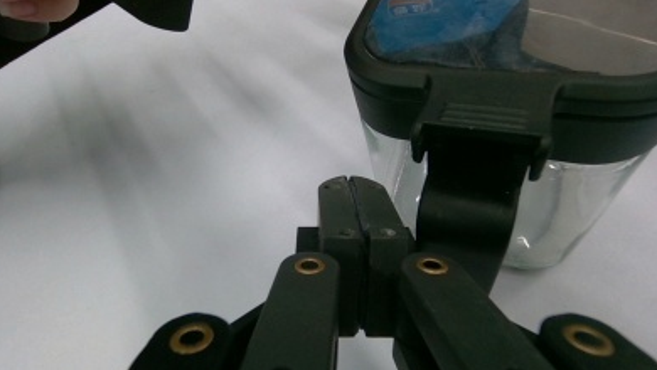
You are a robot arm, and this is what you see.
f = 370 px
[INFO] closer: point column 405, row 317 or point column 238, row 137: point column 405, row 317
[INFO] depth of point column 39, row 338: 17 centimeters
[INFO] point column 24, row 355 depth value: 16 centimeters
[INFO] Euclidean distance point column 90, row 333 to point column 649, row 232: 23 centimeters
